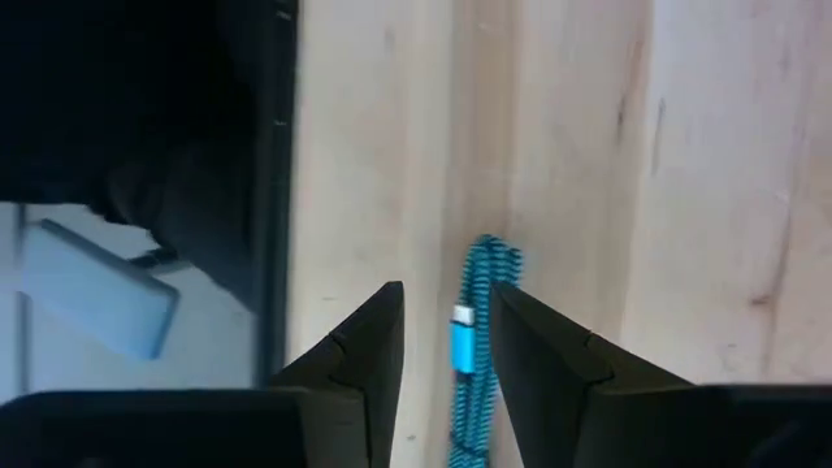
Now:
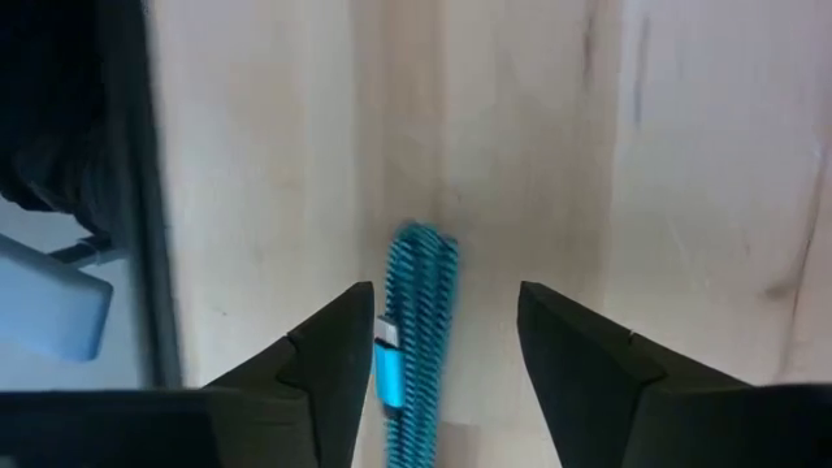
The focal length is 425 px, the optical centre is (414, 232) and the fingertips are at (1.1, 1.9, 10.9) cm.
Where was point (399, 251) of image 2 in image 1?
[474, 255]
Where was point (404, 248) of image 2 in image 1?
[482, 252]
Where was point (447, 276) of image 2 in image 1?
[511, 274]
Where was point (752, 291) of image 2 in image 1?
[740, 299]
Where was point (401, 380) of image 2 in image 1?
[472, 351]
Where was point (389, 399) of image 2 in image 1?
[461, 367]
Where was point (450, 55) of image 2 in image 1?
[519, 119]
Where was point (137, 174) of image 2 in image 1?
[272, 194]
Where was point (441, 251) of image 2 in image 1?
[507, 256]
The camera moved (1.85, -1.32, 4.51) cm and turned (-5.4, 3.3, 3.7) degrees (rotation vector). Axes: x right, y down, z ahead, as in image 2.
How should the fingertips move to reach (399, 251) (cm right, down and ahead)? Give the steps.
In image 1: (474, 255)
Lens distortion: small
Without the rotation = (474, 255) rotated by (5.4, -3.3, -3.7) degrees = (449, 212)
Parallax in x = 449 - 399 = 50 px
Pixels from centre = 449 - 414 = 35 px
Depth = (focal length × move right - pixels from centre × move ahead) / parallax = (425 × 1.85 - 35 × 4.51) / 50 = (786.25 - 157.85) / 50 = 628.4 / 50 = 12.6 cm
Right of the camera = (x - centre x) × depth / focal length = (399 - 414) × 12.6 / 425 = -0.4 cm
Down from the camera = (y - centre y) × depth / focal length = (251 - 232) × 12.6 / 425 = 0.6 cm
Offset = (right, down, depth) - fingertips = (-0.4, 0.6, 12.6) - (1.1, 1.9, 10.9) = (-1.5, -1.3, 1.7) cm
Between the fingers? no
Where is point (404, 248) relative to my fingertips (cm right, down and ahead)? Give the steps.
In image 1: (482, 252)
Lens distortion: small
Without the rotation = (482, 252) rotated by (5.4, -3.3, -3.7) degrees = (457, 208)
Parallax in x = 457 - 404 = 53 px
Pixels from centre = 457 - 414 = 43 px
Depth = (focal length × move right - pixels from centre × move ahead) / parallax = (425 × 1.85 - 43 × 4.51) / 53 = (786.25 - 193.93) / 53 = 592.32 / 53 = 11.2 cm
Right of the camera = (x - centre x) × depth / focal length = (404 - 414) × 11.2 / 425 = -0.3 cm
Down from the camera = (y - centre y) × depth / focal length = (248 - 232) × 11.2 / 425 = 0.4 cm
Offset = (right, down, depth) - fingertips = (-0.3, 0.4, 11.2) - (1.1, 1.9, 10.9) = (-1.4, -1.5, 0.3) cm
Between the fingers? maybe
